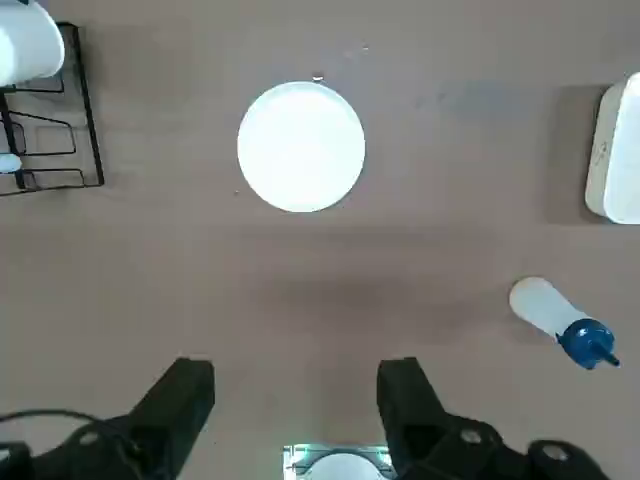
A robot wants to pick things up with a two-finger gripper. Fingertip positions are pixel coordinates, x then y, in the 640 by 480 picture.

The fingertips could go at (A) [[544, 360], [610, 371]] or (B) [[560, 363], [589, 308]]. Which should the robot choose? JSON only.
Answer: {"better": "B", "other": "slips"}

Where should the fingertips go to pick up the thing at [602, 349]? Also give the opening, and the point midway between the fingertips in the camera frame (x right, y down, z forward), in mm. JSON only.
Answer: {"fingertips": [[571, 370], [592, 313]], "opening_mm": 79, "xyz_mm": [321, 122, 475]}

